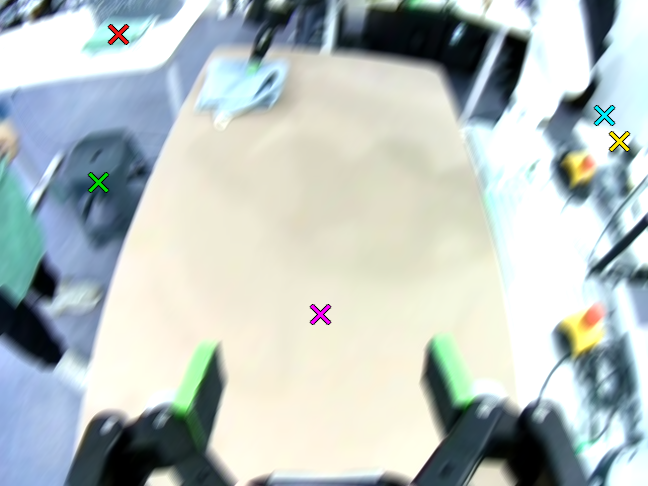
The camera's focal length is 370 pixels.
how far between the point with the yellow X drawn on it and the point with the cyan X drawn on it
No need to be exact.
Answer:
The vector from the point with the yellow X drawn on it to the point with the cyan X drawn on it has a length of 205 cm.
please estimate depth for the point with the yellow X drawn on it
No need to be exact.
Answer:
Seen from the camera, the point with the yellow X drawn on it lies at a depth of 100 cm.
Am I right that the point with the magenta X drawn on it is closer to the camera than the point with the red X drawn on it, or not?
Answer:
yes
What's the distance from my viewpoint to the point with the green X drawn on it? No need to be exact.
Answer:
The distance between the lens and the point with the green X drawn on it is 120 cm.
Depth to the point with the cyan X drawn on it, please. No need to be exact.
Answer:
The distance from the camera to the point with the cyan X drawn on it comes out to 235 cm.
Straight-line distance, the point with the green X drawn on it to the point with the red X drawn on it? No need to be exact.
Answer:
The actual distance between the point with the green X drawn on it and the point with the red X drawn on it is close to 60 cm.
